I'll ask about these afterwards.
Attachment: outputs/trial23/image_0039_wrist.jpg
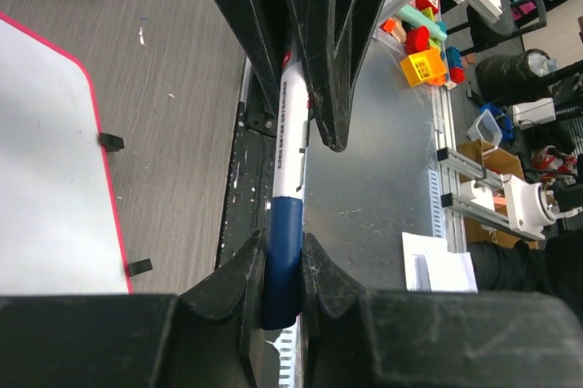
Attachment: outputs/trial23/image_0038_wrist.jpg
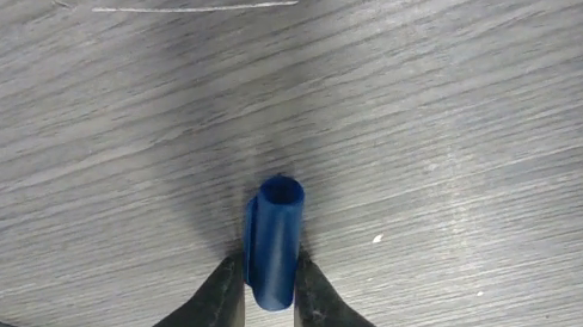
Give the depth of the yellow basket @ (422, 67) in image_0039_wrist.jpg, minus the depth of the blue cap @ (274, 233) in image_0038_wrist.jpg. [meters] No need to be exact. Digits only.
0.70
